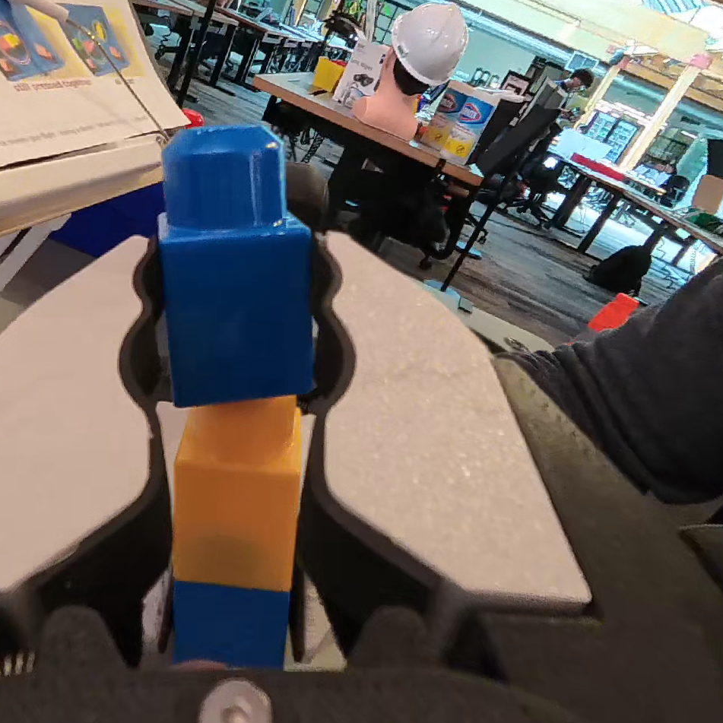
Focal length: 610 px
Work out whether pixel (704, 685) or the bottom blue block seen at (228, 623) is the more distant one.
The bottom blue block seen at (228, 623) is deeper.
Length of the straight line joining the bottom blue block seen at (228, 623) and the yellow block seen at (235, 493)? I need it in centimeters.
About 4.3 cm, straight-line.
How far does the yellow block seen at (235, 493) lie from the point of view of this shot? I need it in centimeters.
Approximately 15.1 cm.
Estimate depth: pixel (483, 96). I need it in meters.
The depth is 1.839 m.
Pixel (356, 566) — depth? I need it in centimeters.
7.3 cm or so.
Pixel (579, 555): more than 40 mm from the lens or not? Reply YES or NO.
YES
